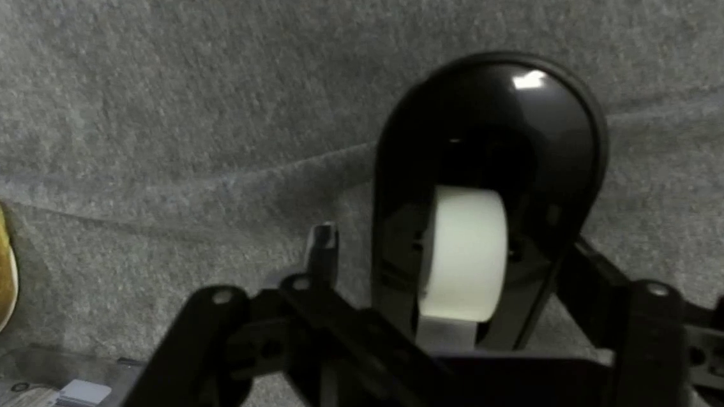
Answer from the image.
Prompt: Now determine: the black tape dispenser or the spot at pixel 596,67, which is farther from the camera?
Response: The spot at pixel 596,67

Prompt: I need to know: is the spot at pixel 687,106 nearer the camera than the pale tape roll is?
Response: No

